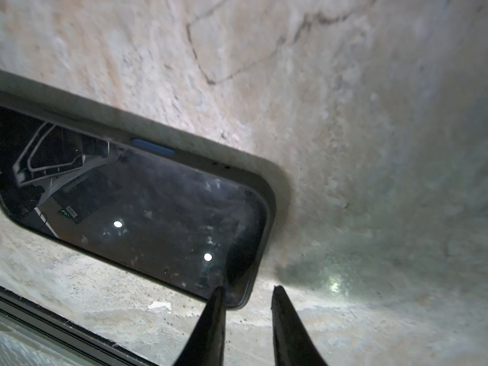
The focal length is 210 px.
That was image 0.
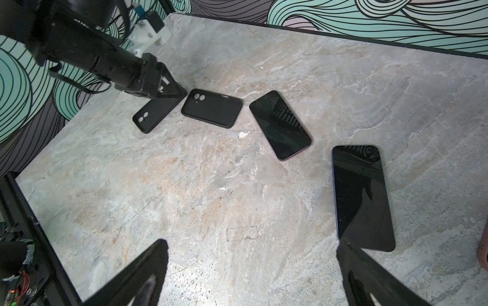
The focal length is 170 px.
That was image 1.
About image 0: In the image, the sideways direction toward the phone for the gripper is left.
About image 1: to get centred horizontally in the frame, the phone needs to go left.
